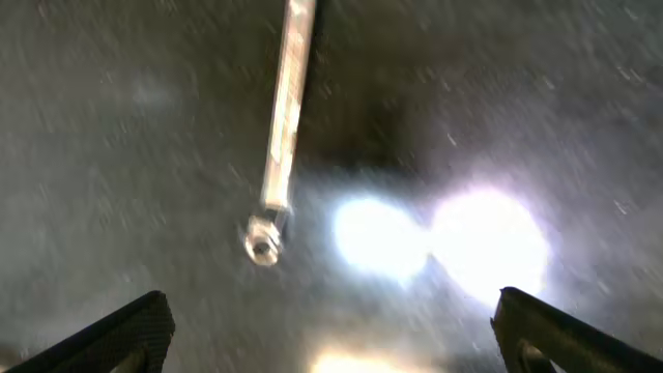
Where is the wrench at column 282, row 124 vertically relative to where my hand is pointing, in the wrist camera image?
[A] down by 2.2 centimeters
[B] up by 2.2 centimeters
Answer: [B]
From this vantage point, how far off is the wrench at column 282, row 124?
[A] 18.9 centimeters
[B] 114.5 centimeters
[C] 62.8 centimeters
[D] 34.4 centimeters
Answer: [A]
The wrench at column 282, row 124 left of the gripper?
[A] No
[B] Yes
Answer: [B]
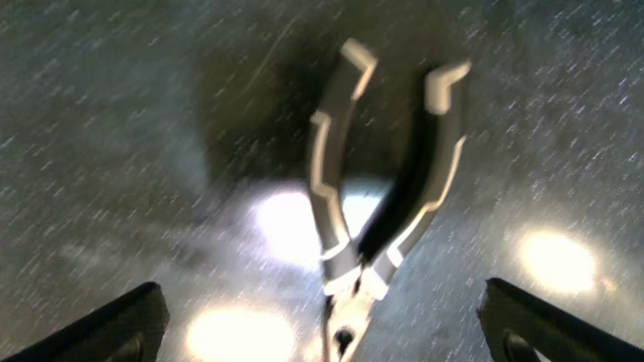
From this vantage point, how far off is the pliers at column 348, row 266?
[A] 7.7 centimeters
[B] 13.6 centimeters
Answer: [B]
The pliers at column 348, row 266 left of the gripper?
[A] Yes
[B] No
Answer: [B]
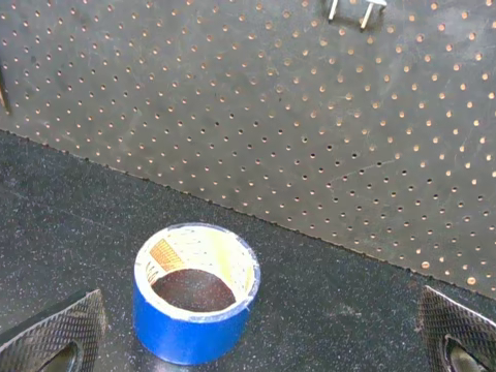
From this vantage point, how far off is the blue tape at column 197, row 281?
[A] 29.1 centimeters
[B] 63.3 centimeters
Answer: [A]
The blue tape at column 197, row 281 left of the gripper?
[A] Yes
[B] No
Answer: [A]
